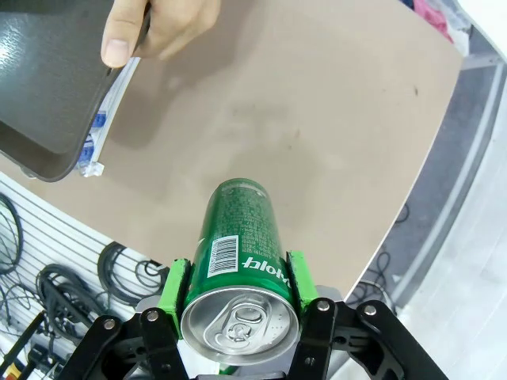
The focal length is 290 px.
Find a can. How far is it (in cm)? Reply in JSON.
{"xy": [238, 318], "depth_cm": 11.2}
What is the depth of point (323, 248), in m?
0.464
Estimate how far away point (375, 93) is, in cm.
41.1
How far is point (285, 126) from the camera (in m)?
0.417
